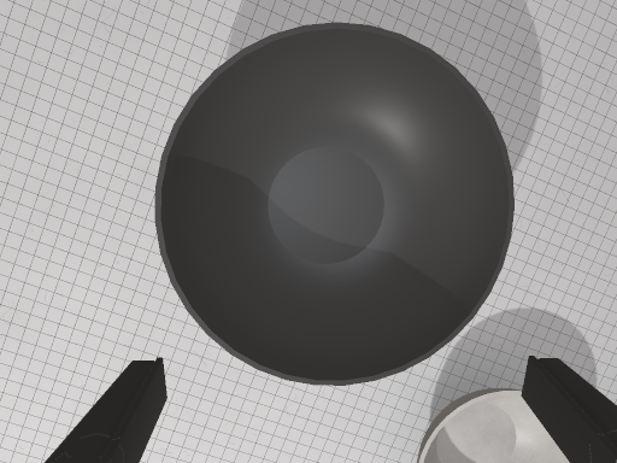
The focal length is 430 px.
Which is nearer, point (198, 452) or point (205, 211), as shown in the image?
point (205, 211)

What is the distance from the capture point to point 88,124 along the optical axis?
0.262m

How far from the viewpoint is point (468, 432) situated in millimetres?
307

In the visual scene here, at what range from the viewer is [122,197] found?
0.883ft

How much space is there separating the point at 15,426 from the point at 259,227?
20.6 centimetres

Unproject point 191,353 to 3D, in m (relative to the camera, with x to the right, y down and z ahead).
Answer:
(-0.078, 0.081, 0.286)

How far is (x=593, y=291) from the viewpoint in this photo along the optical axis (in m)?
0.307

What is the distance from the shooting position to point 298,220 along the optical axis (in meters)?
0.277

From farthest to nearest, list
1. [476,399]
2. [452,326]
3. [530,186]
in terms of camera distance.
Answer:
[530,186] → [476,399] → [452,326]

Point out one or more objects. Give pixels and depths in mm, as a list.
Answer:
- bowl [334,204]: 278 mm

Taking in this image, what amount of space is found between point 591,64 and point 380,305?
0.213m

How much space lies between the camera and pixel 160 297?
279 millimetres

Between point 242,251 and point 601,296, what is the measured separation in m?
0.256

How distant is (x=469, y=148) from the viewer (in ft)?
0.807

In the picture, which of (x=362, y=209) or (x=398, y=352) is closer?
(x=398, y=352)

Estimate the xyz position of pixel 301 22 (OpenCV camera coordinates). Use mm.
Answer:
(-4, -129, 266)

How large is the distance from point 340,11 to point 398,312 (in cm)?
19.0

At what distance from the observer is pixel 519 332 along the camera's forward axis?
0.305 m
